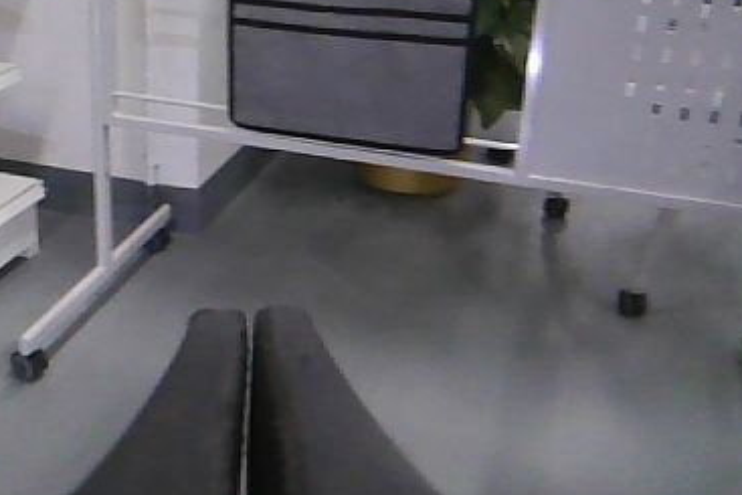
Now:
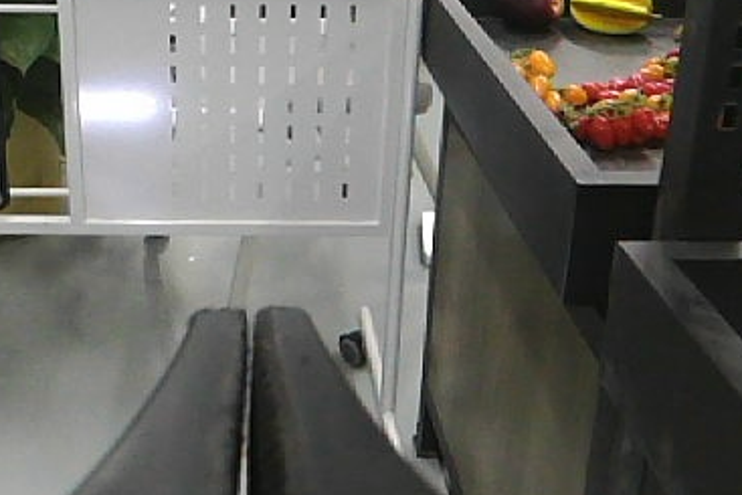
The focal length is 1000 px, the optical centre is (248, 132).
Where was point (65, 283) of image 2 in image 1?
[468, 244]
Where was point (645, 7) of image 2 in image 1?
out of view
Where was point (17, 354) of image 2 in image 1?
[427, 294]
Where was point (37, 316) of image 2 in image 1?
[443, 266]
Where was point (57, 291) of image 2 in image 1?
[461, 249]
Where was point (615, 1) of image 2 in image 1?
out of view
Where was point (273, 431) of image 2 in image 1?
on the gripper
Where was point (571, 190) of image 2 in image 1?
out of view
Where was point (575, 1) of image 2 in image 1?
out of view
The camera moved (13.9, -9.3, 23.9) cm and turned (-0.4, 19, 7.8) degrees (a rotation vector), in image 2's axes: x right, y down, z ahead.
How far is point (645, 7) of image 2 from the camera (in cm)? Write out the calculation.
Match in image 1: out of view, so can't triangulate
Estimated depth: about 130.2 cm
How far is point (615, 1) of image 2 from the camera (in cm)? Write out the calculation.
Match in image 1: out of view, so can't triangulate
Estimated depth: about 130.9 cm
